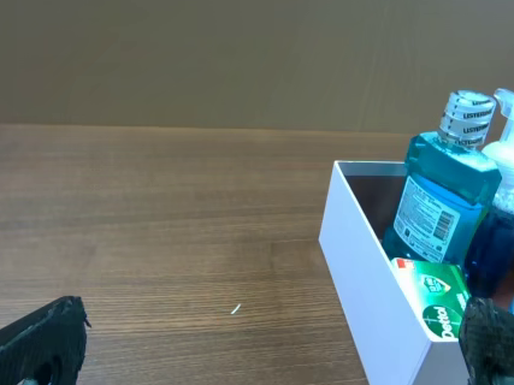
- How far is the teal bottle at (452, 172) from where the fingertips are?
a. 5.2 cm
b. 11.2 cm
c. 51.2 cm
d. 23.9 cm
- d
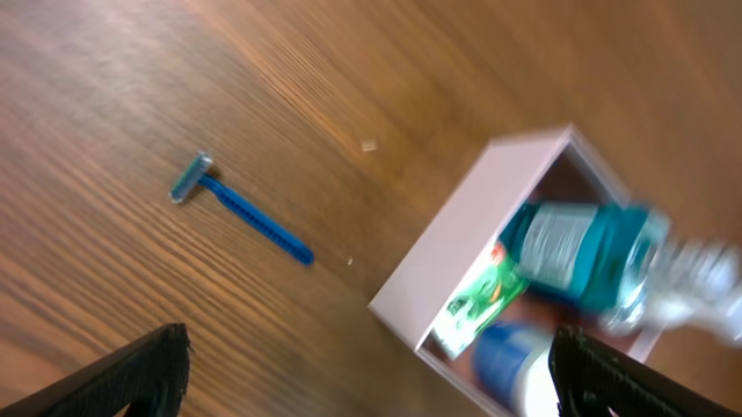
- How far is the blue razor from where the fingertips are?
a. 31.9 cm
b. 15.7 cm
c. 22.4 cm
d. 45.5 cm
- c
